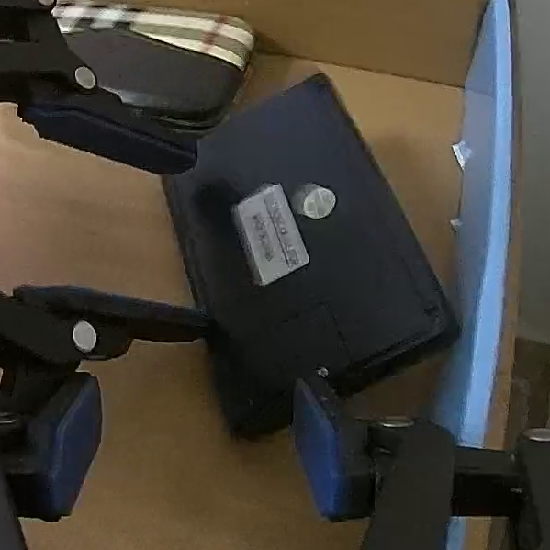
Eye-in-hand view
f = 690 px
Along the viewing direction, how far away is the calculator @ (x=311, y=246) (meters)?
0.200
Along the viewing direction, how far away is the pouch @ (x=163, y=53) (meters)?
0.265
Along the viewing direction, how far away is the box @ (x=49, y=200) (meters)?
0.258
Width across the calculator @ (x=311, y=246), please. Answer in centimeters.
6.9
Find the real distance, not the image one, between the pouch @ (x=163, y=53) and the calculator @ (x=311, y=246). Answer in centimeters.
10.9
